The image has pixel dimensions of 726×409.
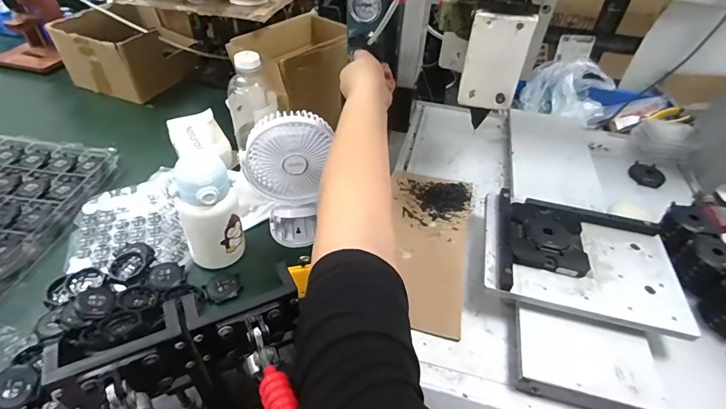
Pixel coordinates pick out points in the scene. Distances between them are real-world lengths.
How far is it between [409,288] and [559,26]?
0.822 meters

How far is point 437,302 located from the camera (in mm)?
418

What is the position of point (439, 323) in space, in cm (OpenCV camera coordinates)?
(7.9, 12.3, 39.9)

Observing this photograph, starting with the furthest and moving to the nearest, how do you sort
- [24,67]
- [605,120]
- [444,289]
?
[24,67] → [605,120] → [444,289]

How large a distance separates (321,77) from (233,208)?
371mm

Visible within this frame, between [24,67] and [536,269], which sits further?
[24,67]

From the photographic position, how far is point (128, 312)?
515mm

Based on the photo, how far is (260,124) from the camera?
0.577 m

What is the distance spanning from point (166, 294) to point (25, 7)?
99.3 cm

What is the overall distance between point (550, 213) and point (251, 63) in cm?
50.6

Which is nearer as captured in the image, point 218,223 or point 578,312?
point 578,312

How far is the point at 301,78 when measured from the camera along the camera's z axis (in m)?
0.697

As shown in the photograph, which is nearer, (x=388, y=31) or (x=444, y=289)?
(x=444, y=289)

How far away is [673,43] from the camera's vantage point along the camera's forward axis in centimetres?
107.4

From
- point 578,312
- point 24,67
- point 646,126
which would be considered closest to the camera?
point 578,312

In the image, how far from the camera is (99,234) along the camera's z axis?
2.077 feet

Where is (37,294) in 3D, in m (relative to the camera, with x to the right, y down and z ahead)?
(-0.467, 0.129, 0.553)

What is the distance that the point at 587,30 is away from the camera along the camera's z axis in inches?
35.90

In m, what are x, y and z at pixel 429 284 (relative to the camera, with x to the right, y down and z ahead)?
(0.074, 0.090, 0.433)

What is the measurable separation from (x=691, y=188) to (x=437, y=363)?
1.691 feet

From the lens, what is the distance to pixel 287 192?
644mm

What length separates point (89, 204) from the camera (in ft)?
2.182

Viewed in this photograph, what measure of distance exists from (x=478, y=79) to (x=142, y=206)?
0.592 m
